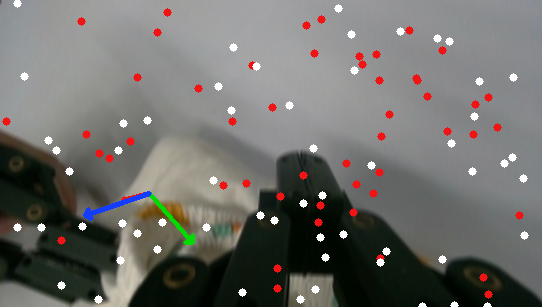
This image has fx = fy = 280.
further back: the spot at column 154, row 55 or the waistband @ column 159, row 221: the spot at column 154, row 55
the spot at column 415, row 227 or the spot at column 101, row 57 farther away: the spot at column 101, row 57
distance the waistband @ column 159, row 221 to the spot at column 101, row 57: 20.7 centimetres
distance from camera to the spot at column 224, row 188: 9.9 centimetres
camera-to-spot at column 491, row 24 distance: 11.4 centimetres
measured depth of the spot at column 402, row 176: 11.6 centimetres
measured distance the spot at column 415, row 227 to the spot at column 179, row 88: 15.9 centimetres
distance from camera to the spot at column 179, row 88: 18.6 centimetres
